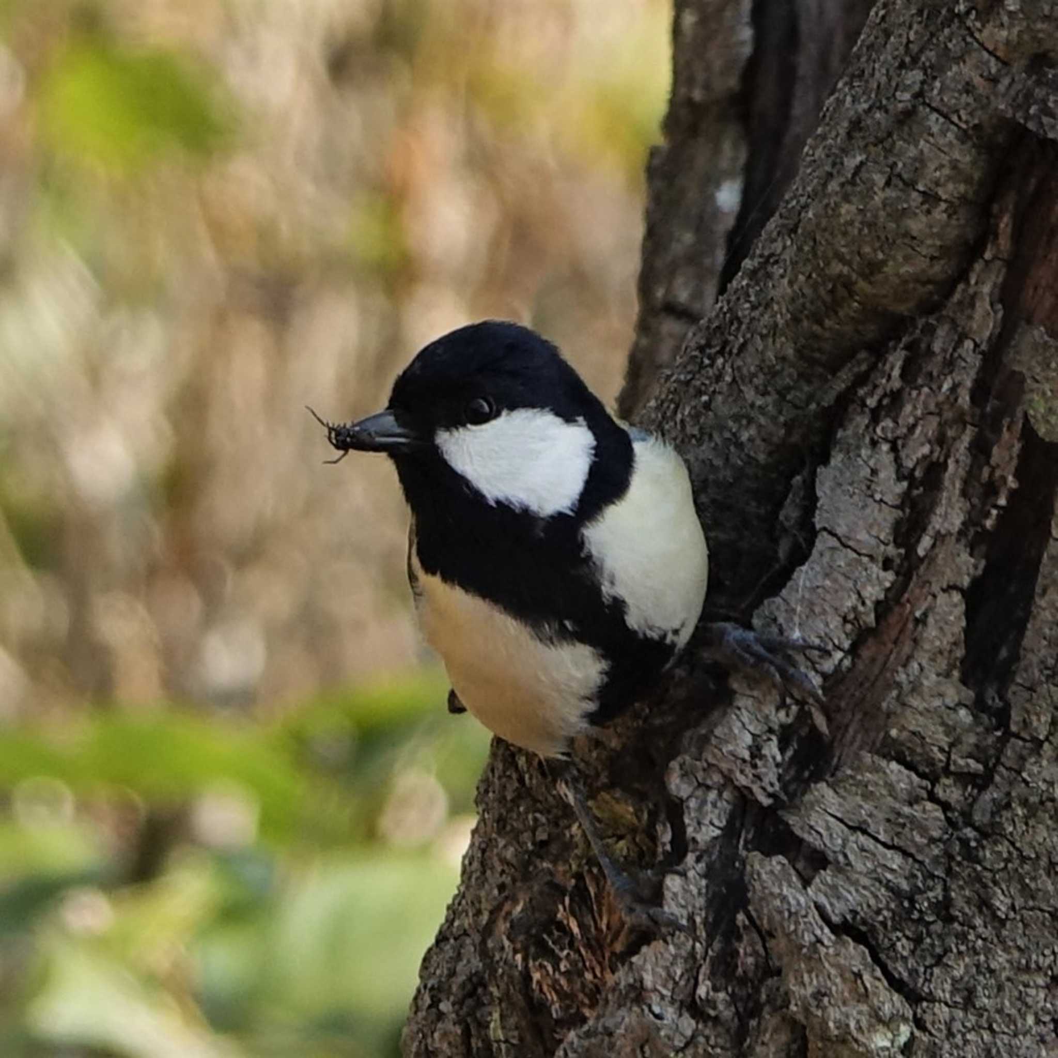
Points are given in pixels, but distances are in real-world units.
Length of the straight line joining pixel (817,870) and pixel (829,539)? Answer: 3.5 cm
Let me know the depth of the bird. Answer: 25.0 cm
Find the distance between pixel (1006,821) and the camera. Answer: 22.8 cm
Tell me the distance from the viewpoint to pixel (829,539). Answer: 24.3 cm
